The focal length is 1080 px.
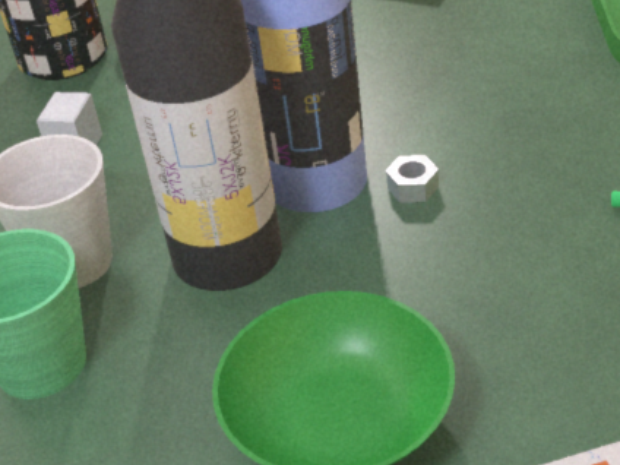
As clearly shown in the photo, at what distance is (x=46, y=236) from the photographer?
25.86 inches

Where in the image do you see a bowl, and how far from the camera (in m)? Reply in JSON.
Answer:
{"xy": [334, 385], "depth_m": 0.640}

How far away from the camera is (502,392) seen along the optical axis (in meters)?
0.627

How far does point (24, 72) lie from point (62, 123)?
0.147 metres

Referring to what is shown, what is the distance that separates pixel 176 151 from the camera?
642 millimetres

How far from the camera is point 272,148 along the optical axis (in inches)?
29.17

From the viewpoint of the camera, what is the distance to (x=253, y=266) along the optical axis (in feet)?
2.334

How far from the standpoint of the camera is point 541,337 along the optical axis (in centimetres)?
65.5

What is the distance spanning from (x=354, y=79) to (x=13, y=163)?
0.233 metres

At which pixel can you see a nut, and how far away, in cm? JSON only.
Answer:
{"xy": [413, 179], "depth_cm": 75.6}

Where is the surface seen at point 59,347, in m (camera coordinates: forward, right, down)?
(0.641, -0.146, 0.067)

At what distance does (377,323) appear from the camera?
650 millimetres

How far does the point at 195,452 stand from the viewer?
2.033ft

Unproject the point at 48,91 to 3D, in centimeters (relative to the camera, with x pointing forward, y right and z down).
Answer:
(92.3, -22.1, -12.0)
